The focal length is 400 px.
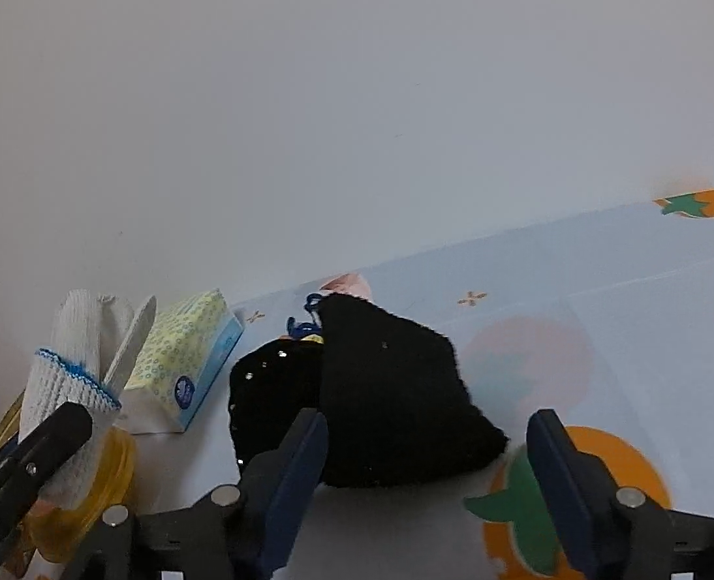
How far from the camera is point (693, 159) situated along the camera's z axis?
0.904 feet

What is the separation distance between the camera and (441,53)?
11.20 inches

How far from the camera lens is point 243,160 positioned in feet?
1.190

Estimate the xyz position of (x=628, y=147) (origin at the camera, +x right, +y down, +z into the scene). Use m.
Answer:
(0.241, -0.136, 0.290)

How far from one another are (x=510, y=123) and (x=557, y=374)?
0.222 m

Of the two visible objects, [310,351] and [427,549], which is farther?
[310,351]

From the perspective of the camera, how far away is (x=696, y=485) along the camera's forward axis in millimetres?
103

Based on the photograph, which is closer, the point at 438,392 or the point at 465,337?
the point at 438,392

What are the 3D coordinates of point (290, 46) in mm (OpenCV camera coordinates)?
(-64, -209, 299)

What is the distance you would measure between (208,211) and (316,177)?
124 mm

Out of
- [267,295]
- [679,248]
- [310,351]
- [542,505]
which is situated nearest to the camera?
[542,505]

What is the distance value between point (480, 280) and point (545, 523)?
204 mm

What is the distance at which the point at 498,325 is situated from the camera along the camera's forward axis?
0.809ft

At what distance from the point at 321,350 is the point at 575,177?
0.285m

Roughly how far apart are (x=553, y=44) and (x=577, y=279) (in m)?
0.201

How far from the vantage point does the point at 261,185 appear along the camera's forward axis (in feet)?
1.226

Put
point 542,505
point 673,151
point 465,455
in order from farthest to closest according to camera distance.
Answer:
point 673,151, point 465,455, point 542,505

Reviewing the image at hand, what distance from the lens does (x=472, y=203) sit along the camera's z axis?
0.351 meters

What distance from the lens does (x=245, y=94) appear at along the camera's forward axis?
32.7cm

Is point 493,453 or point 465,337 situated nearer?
point 493,453

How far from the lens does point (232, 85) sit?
1.060 ft

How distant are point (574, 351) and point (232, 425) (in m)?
0.182

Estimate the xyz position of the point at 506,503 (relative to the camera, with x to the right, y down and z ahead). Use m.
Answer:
(0.059, 0.089, 0.142)
